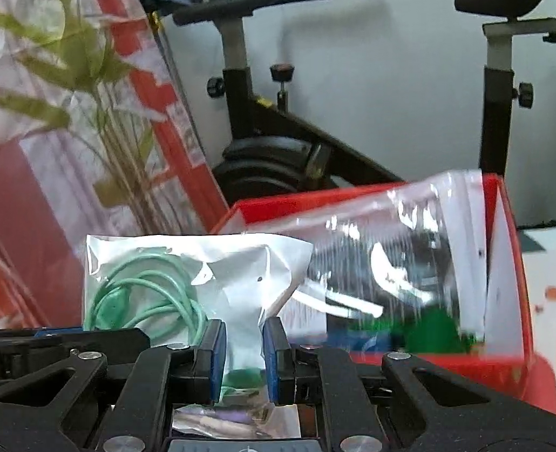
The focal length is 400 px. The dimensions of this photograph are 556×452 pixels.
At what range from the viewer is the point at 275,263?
186mm

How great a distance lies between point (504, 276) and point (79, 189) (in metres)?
0.601

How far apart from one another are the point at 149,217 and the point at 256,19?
705mm

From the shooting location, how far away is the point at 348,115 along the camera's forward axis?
1120 mm

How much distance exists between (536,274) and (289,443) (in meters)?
0.434

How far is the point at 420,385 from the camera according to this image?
8.0 cm

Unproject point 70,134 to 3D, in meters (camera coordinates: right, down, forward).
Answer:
(-0.335, -0.152, 0.585)

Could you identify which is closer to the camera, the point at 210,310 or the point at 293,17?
the point at 210,310

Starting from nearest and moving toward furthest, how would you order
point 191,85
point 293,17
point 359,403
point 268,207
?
point 359,403, point 268,207, point 293,17, point 191,85

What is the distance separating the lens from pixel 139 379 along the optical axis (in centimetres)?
8.2

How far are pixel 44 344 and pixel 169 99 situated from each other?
2.436 ft

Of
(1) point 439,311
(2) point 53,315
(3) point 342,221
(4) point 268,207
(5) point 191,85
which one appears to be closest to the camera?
(1) point 439,311

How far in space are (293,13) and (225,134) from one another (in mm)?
444

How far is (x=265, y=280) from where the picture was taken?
182 millimetres

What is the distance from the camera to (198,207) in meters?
0.842

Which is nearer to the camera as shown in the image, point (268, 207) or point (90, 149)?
point (268, 207)

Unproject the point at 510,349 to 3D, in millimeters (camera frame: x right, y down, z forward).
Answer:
(147, 76, 213)

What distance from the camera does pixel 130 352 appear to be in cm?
16.7

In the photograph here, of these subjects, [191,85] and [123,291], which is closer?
[123,291]

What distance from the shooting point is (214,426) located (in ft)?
0.456

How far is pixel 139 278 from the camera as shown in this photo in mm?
194

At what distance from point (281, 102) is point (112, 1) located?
43.1cm

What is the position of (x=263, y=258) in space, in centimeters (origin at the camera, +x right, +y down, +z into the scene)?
(-0.7, 1.5, 18.8)
